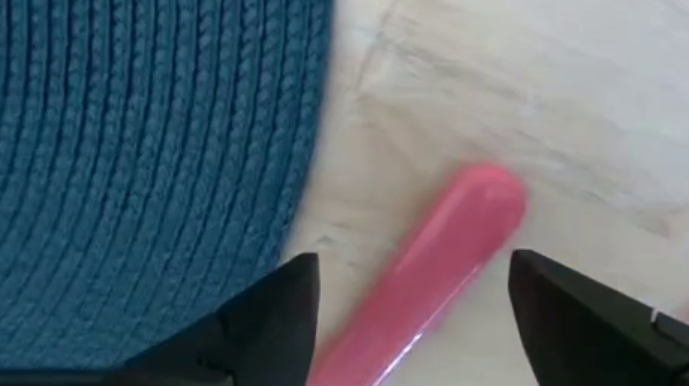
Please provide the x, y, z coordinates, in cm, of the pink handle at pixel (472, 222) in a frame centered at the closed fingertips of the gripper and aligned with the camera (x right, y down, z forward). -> (1.6, -1.0, 1.0)
